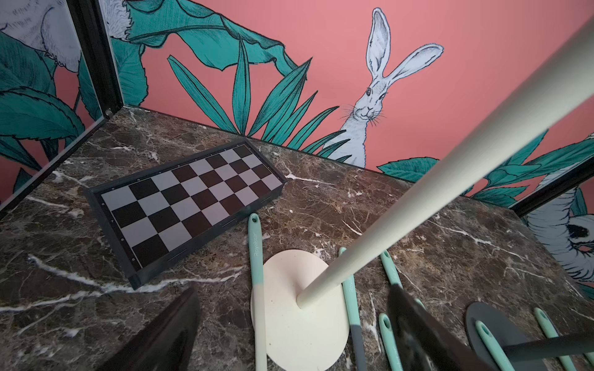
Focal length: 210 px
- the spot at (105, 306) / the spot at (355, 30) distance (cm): 51.7
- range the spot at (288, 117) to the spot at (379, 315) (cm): 39.4
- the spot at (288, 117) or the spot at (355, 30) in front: spot at (355, 30)
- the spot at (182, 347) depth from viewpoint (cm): 8.2
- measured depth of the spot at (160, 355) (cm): 6.8
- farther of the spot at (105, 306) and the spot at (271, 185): spot at (271, 185)
